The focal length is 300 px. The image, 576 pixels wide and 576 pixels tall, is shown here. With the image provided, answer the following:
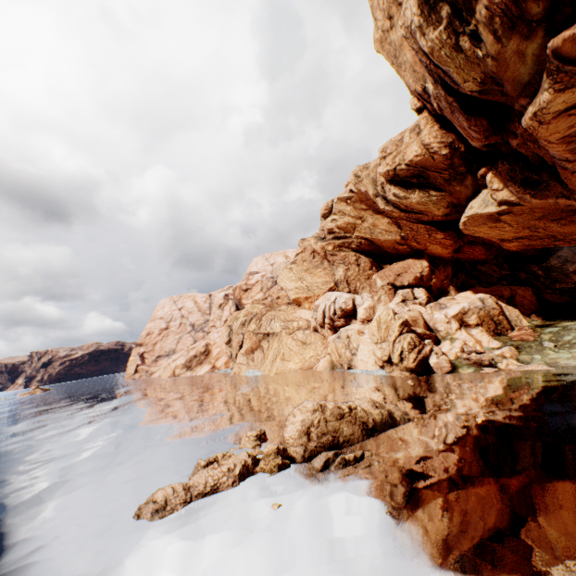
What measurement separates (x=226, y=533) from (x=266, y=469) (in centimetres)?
469

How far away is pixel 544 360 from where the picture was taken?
30.8 metres

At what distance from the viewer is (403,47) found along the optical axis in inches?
1215

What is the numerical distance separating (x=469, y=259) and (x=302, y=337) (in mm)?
32786

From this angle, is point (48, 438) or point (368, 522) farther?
point (48, 438)

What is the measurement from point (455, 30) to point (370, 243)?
3845 cm

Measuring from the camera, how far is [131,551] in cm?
1098

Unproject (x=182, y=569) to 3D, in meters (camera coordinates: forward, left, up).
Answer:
(9.71, 3.44, -9.26)

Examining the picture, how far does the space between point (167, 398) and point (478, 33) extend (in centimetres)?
5141

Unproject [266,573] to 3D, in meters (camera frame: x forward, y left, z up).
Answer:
(9.06, 0.66, -8.77)

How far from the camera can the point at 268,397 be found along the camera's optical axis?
113ft

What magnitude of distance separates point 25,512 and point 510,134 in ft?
141

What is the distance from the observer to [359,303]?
53.6 meters

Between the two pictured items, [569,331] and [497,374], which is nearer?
[497,374]

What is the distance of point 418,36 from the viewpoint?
2063cm

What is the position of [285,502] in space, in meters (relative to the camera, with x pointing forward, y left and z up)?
(12.69, 0.09, -9.22)

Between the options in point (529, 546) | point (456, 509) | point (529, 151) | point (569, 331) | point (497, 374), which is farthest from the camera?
point (569, 331)

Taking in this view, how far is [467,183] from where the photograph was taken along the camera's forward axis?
112ft

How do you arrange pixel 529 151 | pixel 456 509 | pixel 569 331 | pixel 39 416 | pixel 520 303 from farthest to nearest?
pixel 39 416 > pixel 520 303 > pixel 569 331 > pixel 529 151 > pixel 456 509

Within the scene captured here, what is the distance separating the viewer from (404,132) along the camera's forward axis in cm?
3891

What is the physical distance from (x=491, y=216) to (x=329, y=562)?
36837 millimetres

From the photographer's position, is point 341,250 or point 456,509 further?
point 341,250

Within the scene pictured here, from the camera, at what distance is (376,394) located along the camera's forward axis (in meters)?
28.4
